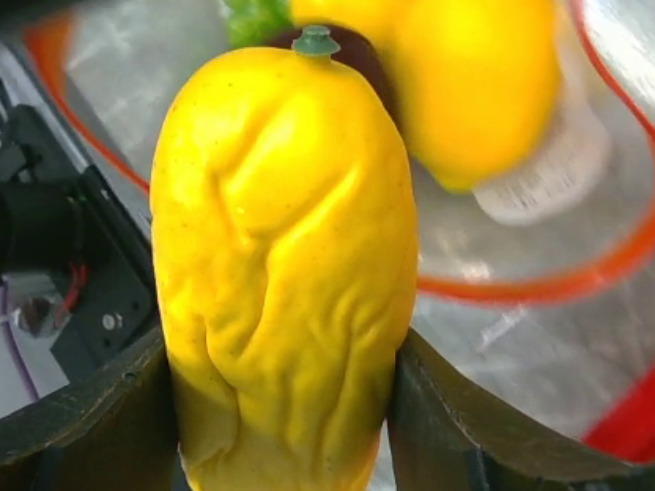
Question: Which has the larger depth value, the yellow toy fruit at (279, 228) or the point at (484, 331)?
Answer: the point at (484, 331)

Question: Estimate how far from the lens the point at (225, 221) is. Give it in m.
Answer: 0.097 metres

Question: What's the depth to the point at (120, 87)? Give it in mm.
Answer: 421 millimetres

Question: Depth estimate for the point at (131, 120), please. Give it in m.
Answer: 0.418 metres

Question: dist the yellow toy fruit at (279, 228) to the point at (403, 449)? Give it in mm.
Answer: 43 millimetres

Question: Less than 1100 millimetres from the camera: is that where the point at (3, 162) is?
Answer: yes

